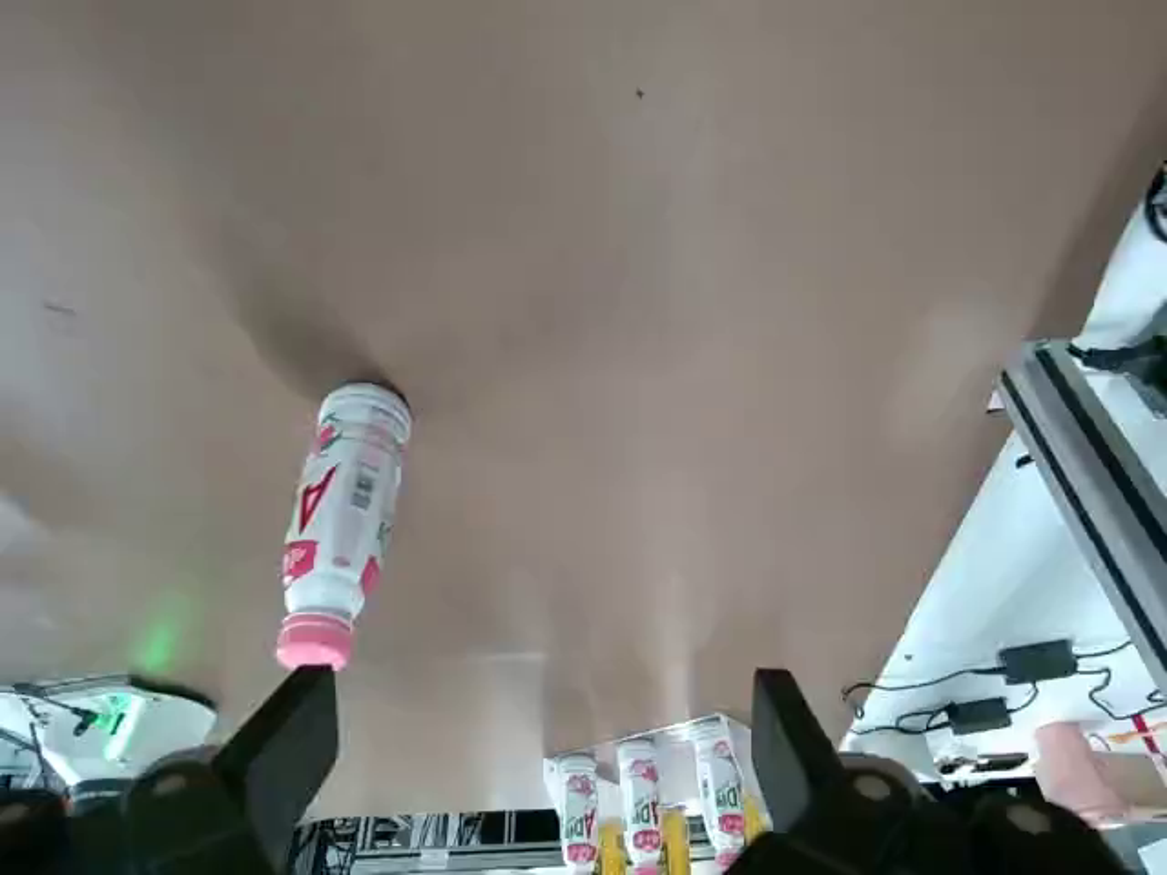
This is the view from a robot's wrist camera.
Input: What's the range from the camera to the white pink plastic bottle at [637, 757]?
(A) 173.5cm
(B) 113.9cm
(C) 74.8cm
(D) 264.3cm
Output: B
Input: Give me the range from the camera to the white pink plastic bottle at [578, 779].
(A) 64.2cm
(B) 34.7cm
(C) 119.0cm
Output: C
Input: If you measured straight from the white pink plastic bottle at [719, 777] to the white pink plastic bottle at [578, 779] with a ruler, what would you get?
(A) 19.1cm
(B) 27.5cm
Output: B
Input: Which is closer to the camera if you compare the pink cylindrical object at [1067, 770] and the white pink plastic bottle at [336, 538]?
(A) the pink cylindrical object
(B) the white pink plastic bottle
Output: B
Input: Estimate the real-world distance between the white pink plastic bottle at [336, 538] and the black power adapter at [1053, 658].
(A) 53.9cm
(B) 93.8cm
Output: B
